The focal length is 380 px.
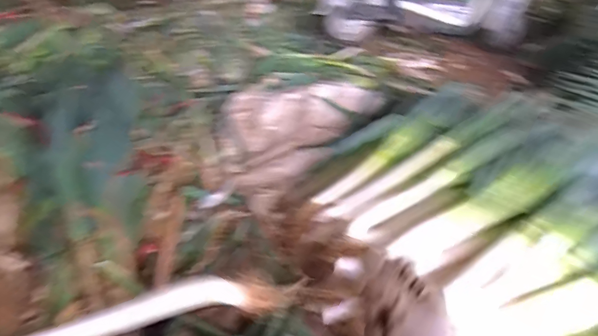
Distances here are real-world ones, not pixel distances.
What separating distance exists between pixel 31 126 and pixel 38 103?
11.0 cm

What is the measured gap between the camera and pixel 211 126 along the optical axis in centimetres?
141.3

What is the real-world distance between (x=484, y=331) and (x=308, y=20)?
2.072 m

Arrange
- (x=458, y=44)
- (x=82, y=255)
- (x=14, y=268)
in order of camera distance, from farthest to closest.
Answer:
(x=458, y=44) > (x=82, y=255) > (x=14, y=268)

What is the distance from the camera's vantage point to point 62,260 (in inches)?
35.10

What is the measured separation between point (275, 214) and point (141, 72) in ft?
3.137

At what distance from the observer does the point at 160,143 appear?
1.241 meters

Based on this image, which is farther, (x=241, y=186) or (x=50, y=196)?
(x=241, y=186)

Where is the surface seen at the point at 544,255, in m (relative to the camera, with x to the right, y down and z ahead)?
(0.513, 0.183, 0.787)

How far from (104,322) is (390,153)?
93.7 cm

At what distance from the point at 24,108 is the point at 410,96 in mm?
1256

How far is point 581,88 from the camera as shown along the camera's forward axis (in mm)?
1658

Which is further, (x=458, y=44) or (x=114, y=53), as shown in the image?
(x=458, y=44)

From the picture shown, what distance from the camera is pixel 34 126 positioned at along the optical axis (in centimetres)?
112.2

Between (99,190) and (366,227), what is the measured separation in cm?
79.3

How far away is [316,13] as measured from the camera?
91.72 inches

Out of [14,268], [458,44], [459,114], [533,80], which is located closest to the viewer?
[14,268]

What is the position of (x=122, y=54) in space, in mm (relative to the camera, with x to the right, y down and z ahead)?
(-736, -475, 1567)

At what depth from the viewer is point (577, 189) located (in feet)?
2.893

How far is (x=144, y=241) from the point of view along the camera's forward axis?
1.035 meters

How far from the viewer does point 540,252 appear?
2.592ft

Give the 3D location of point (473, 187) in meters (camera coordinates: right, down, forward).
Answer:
(0.449, 0.051, 0.967)
